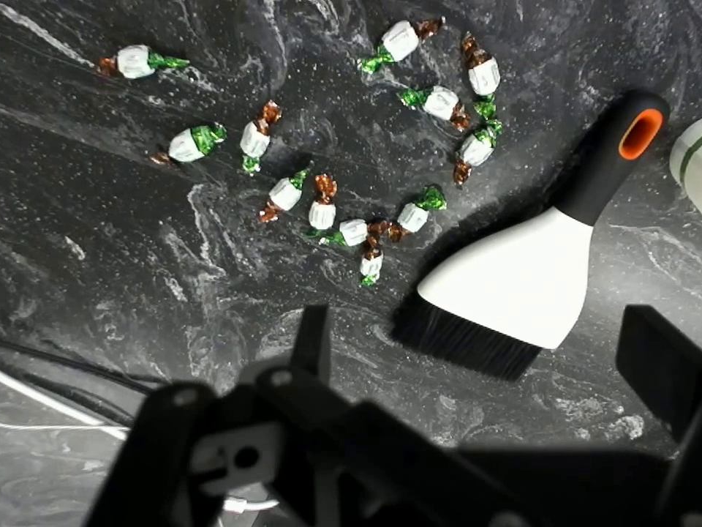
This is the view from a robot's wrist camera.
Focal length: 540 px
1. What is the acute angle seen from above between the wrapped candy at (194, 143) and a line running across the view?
27 degrees
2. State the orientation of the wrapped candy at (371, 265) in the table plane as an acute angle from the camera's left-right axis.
90 degrees
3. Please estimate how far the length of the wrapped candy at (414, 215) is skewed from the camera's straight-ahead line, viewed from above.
51 degrees
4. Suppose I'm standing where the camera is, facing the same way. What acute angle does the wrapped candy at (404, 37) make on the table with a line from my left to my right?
37 degrees
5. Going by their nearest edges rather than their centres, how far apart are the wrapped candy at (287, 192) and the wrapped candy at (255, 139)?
0.017 m
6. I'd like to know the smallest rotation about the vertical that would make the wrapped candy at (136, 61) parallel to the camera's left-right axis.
9 degrees
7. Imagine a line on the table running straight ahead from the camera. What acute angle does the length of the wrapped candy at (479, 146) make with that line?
36 degrees
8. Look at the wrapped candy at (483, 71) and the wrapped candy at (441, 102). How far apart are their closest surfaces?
0.013 m
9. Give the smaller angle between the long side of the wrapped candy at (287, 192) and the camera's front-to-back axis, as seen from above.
42 degrees
